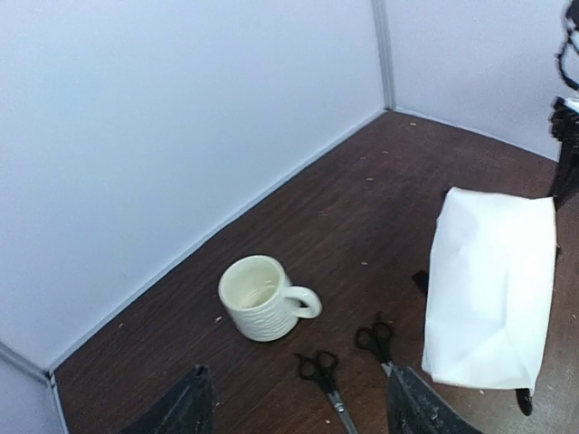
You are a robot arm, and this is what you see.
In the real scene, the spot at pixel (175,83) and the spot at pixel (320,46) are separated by 368 millimeters, point to point.
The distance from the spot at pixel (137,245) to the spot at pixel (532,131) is 938 millimeters.
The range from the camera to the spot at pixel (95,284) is 494 millimeters.
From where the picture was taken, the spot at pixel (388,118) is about 820 millimeters away.
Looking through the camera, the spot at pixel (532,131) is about 580 millimeters away.
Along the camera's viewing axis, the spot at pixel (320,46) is 644 millimeters out.
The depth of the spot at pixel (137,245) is 533 millimeters.
